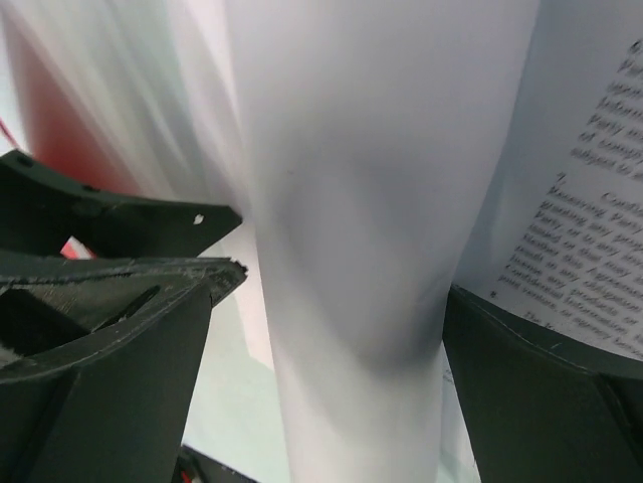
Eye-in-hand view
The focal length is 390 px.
farther target (the point at (x=298, y=278), the point at (x=237, y=254)): The point at (x=237, y=254)
farther target (the point at (x=167, y=17), the point at (x=187, y=186)): The point at (x=187, y=186)
farther target (the point at (x=511, y=321), the point at (x=241, y=165)): The point at (x=241, y=165)
depth reading for the point at (x=265, y=464): 40.3 cm
